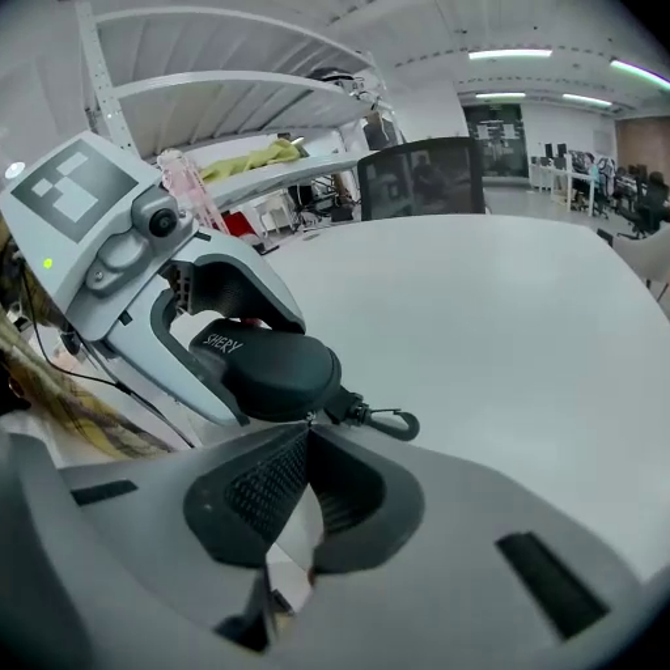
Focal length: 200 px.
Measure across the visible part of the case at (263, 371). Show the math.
Actual size ≈ 6.2 cm
Endpoints: (255, 418), (272, 329)
Size in the image = √((272 − 255)² + (418 − 329)²) = 91 px
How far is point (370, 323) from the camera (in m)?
0.206
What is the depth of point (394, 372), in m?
0.152
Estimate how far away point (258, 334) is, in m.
0.142
